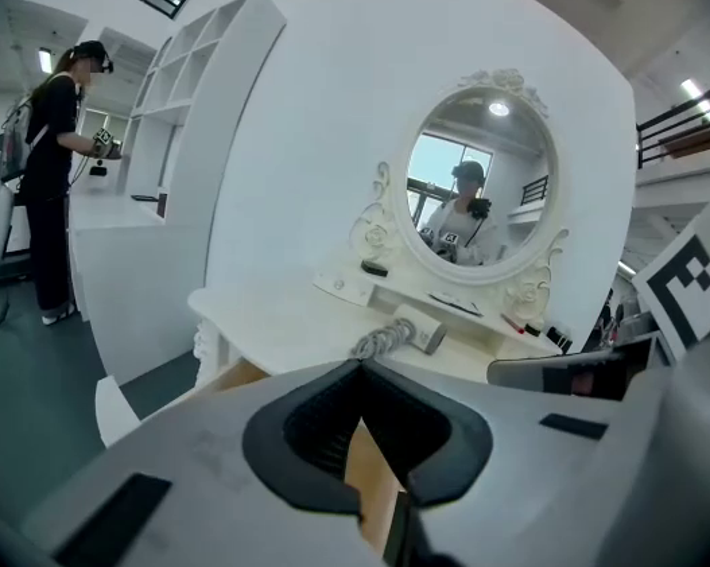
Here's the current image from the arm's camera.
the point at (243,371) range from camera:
32.6 centimeters
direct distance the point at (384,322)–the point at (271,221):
57.1 centimeters
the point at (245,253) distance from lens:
81.4 centimeters
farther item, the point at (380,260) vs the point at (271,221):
the point at (271,221)
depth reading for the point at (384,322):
50.8 centimeters
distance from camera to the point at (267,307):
40.5 centimeters
